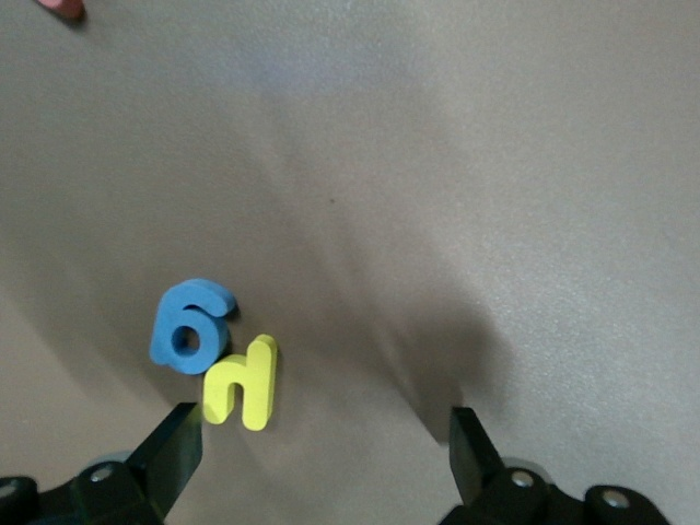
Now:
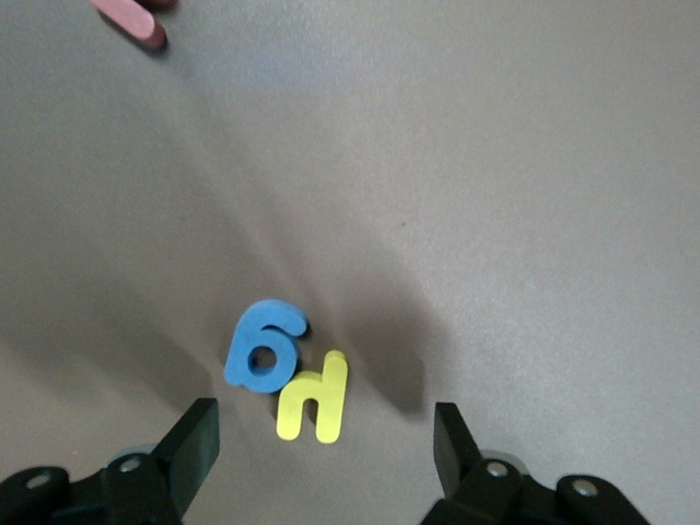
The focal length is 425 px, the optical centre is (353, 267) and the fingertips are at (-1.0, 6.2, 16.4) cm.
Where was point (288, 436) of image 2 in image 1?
[215, 421]
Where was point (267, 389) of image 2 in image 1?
[192, 371]
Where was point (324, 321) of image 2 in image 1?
[254, 303]
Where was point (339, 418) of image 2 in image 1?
[266, 405]
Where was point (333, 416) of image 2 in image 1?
[260, 402]
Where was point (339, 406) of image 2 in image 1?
[265, 393]
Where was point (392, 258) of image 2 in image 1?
[326, 243]
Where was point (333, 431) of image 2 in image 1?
[260, 418]
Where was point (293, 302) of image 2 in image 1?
[221, 282]
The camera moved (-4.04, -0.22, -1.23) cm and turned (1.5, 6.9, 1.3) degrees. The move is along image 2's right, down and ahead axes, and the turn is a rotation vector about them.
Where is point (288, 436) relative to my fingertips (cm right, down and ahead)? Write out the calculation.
Same point in image 1: (215, 421)
Lens distortion: small
Corrected for the turn = (215, 421) rotated by (-1.5, -6.9, -1.3) degrees = (158, 445)
Disparity in x = 158 - 288 = -130 px
Pixels from centre = 158 - 353 = -195 px
Depth = (focal length * move right - pixels from centre * move ahead) / disparity = (425 * (-4.04) - (-195) * (-1.23)) / (-130) = (-1717 - 239.85) / (-130) = -1956.85 / (-130) = 15.1 cm
Right of the camera = (x - centre x) * depth / focal length = (288 - 353) * 15.1 / 425 = -2.3 cm
Down from the camera = (y - centre y) * depth / focal length = (436 - 267) * 15.1 / 425 = 6.0 cm
From the fingertips = (right, down, depth) - fingertips = (-2.3, 6.0, 15.1) - (-1.0, 6.2, 16.4) = (-1.3, -0.2, -1.3) cm
Is that point where the fingertips would close? yes
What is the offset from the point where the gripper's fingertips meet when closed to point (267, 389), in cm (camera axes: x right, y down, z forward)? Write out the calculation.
Same point in image 1: (192, 371)
Lens distortion: small
Corrected for the turn = (192, 371) rotated by (-1.5, -6.9, -1.3) degrees = (132, 394)
Disparity in x = 132 - 267 = -135 px
Pixels from centre = 132 - 353 = -221 px
Depth = (focal length * move right - pixels from centre * move ahead) / disparity = (425 * (-4.04) - (-221) * (-1.23)) / (-135) = (-1717 - 271.83) / (-135) = -1988.83 / (-135) = 14.7 cm
Right of the camera = (x - centre x) * depth / focal length = (267 - 353) * 14.7 / 425 = -3.0 cm
Down from the camera = (y - centre y) * depth / focal length = (389 - 267) * 14.7 / 425 = 4.2 cm
From the fingertips = (right, down, depth) - fingertips = (-3.0, 4.2, 14.7) - (-1.0, 6.2, 16.4) = (-2.0, -2.0, -1.7) cm
Is that point where the fingertips would close? no
